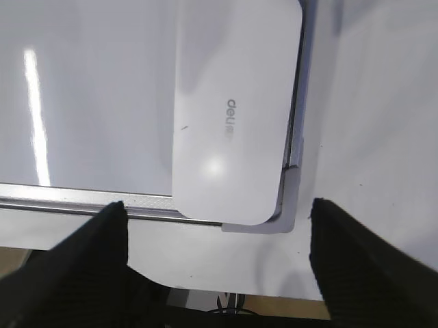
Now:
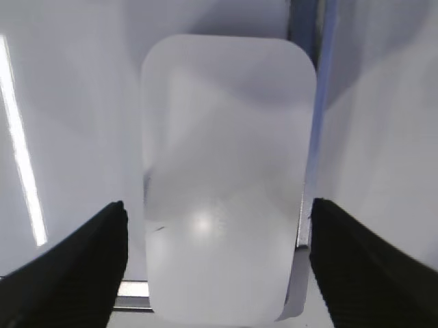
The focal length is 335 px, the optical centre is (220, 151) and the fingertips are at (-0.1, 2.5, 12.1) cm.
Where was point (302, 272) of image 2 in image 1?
[291, 191]
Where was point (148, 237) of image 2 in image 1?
[175, 136]
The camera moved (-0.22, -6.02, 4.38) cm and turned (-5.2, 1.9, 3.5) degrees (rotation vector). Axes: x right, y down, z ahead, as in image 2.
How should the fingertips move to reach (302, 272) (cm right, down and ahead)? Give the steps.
Same point in image 1: (291, 191)
Lens distortion: small
Corrected for the turn = (291, 191) rotated by (5.2, -1.9, -3.5) degrees = (280, 156)
Shift in y = 156 - 272 = -116 px
Pixels from centre = 156 - 151 = 5 px
Depth = (focal length * move down - pixels from centre * move ahead) / shift = (335 * (-6.02) - 5 * 4.38) / (-116) = (-2016.7 - 21.9) / (-116) = -2038.6 / (-116) = 17.6 cm
Right of the camera = (x - centre x) * depth / focal length = (302 - 220) * 17.6 / 335 = 4.3 cm
Down from the camera = (y - centre y) * depth / focal length = (272 - 151) * 17.6 / 335 = 6.4 cm
Offset = (right, down, depth) - fingertips = (4.3, 6.4, 17.6) - (-0.1, 2.5, 12.1) = (4.4, 3.9, 5.5) cm
Between the fingers? no
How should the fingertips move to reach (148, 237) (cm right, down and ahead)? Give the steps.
Same point in image 1: (175, 136)
Lens distortion: small
Corrected for the turn = (175, 136) rotated by (5.2, -1.9, -3.5) degrees = (161, 108)
Shift in y = 108 - 237 = -129 px
Pixels from centre = 108 - 151 = -43 px
Depth = (focal length * move down - pixels from centre * move ahead) / shift = (335 * (-6.02) - (-43) * 4.38) / (-129) = (-2016.7 - (-188.34)) / (-129) = -1828.36 / (-129) = 14.2 cm
Right of the camera = (x - centre x) * depth / focal length = (148 - 220) * 14.2 / 335 = -3.1 cm
Down from the camera = (y - centre y) * depth / focal length = (237 - 151) * 14.2 / 335 = 3.6 cm
Offset = (right, down, depth) - fingertips = (-3.1, 3.6, 14.2) - (-0.1, 2.5, 12.1) = (-3.0, 1.1, 2.1) cm
Between the fingers? no
